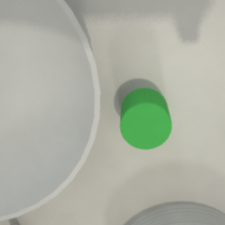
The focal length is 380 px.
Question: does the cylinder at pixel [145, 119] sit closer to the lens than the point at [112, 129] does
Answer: Yes.

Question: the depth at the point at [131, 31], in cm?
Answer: 22.0cm from the camera.

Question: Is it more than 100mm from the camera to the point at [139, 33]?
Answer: Yes.

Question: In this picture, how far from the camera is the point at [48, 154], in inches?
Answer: Looks like 9.3in.

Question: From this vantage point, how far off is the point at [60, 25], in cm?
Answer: The depth is 19.9cm.

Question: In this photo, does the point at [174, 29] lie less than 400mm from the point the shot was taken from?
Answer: Yes.

